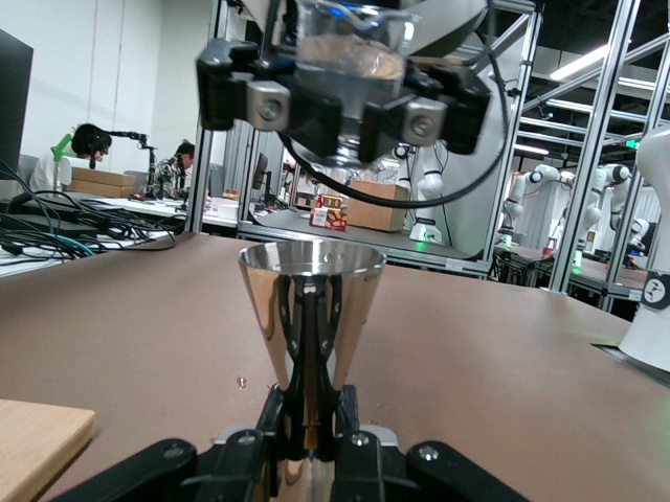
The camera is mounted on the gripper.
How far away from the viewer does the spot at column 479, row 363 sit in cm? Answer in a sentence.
The spot at column 479, row 363 sits 53.1 centimeters from the camera.
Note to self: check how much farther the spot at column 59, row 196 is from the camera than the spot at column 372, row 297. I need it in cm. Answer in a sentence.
The additional distance from the camera to the spot at column 59, row 196, beyond the spot at column 372, row 297, is 89.8 centimeters.
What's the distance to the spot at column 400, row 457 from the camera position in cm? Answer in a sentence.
The spot at column 400, row 457 is at a depth of 11.8 centimeters.
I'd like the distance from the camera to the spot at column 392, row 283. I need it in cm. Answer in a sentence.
Relative to the camera, the spot at column 392, row 283 sits at a depth of 99.6 centimeters.
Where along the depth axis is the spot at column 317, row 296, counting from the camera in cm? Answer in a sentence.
From the look of it, the spot at column 317, row 296 is 10.6 centimeters from the camera.
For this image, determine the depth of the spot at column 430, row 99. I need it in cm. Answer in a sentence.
The distance from the camera to the spot at column 430, row 99 comes out to 22.0 centimeters.
